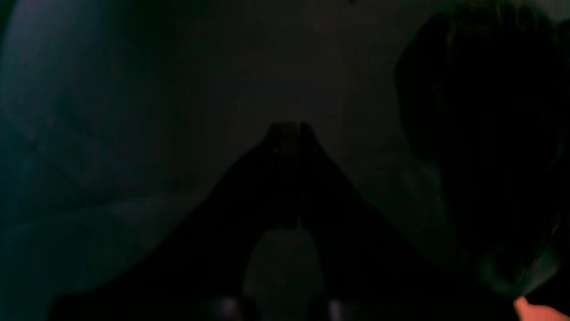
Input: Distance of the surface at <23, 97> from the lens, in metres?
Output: Roughly 0.164 metres
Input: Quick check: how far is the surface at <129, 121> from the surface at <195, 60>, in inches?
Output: Roughly 2.7 inches
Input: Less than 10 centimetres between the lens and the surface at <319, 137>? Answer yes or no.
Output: No
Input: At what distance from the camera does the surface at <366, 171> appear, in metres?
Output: Roughly 0.205 metres
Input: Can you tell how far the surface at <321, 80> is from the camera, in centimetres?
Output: Roughly 20.6 centimetres
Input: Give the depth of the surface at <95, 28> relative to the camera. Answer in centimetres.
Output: Roughly 17.8 centimetres
